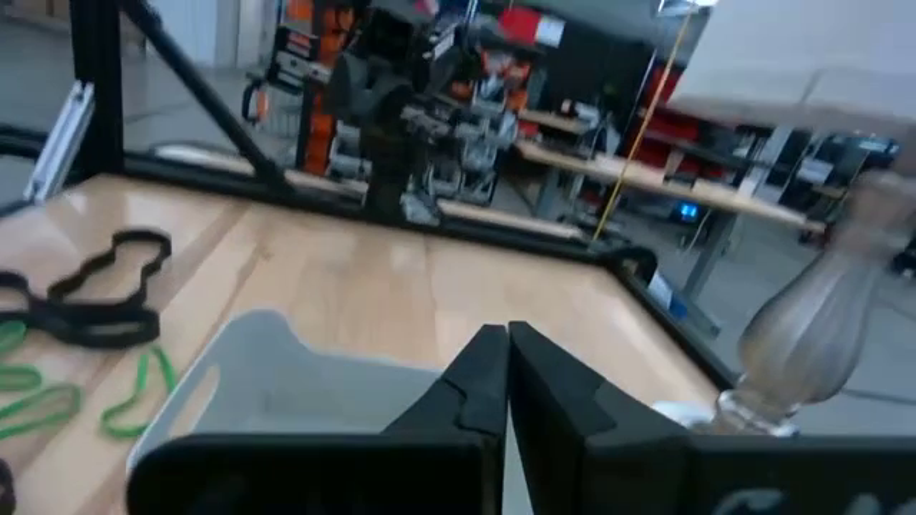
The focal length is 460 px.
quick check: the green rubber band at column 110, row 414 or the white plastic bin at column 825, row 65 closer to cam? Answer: the white plastic bin
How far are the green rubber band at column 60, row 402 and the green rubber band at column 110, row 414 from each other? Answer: roughly 3.1cm
